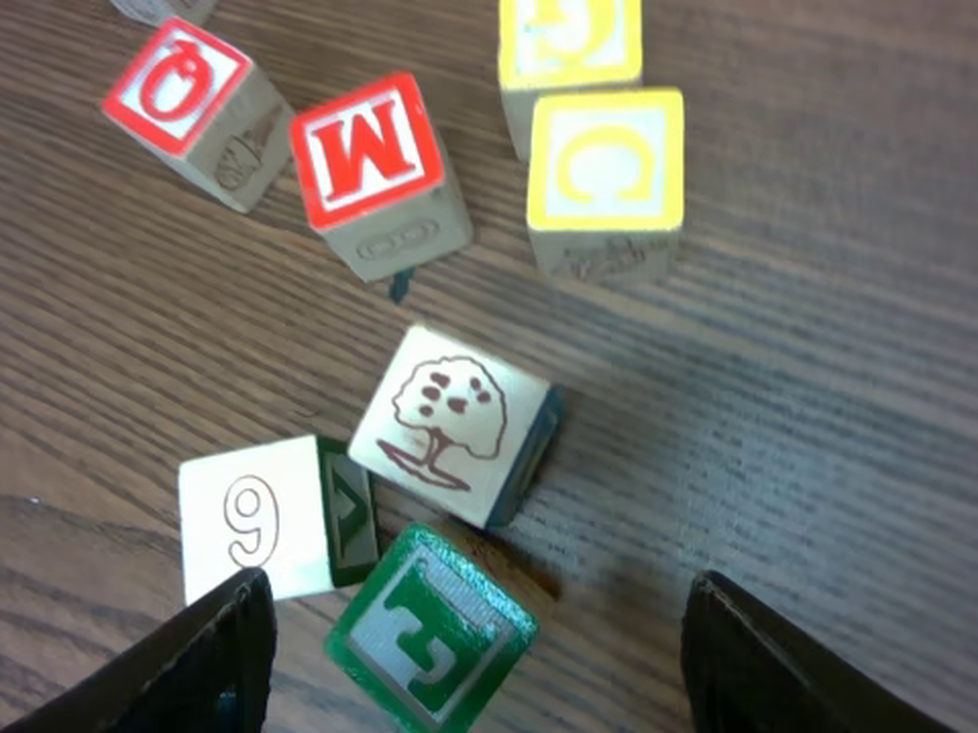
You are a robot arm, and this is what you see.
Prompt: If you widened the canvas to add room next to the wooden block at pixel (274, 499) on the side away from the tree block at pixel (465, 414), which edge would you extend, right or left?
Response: left

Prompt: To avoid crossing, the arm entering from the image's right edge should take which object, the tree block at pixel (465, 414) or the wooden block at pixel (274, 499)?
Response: the tree block

